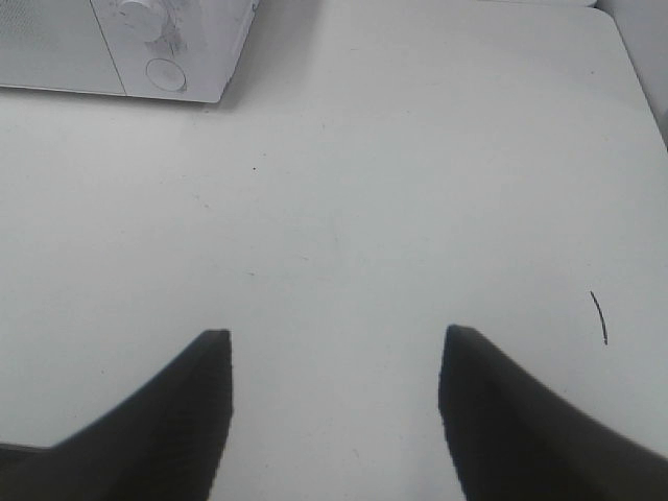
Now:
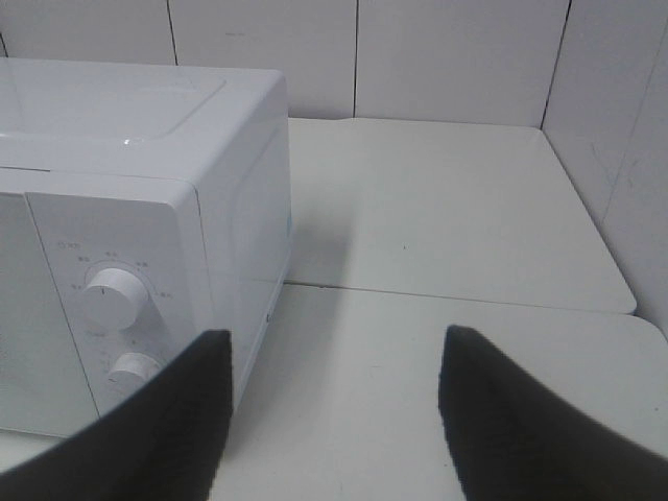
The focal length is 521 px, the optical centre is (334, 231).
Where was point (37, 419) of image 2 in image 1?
[59, 71]
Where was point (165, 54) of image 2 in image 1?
out of view
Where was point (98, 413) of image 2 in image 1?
[113, 61]
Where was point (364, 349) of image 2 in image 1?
[344, 35]
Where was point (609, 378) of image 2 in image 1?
[559, 53]
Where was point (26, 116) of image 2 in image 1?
out of view
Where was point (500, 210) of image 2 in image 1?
out of view
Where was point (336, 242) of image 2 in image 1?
out of view
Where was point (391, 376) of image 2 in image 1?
[367, 55]
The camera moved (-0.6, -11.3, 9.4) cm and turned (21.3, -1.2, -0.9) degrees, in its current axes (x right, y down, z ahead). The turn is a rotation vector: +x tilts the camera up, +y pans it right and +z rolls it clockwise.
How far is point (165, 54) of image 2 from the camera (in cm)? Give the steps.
Match in image 1: out of view, so can't triangulate
Depth ≈ 101.1 cm
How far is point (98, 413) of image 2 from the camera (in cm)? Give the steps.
Match in image 1: (113, 61)
Lens distortion: small
Without the rotation = (113, 61) rotated by (-21.3, 1.2, 0.9) degrees = (137, 258)
Parallax in y = 258 - 413 = -155 px
Pixels from centre = 258 - 231 = 27 px
Depth = (focal length * move down - pixels from centre * move ahead) / parallax = (521 * (-11.3) - 27 * 9.4) / (-155) = (-5887.3 - 253.8) / (-155) = -6141.1 / (-155) = 39.6 cm
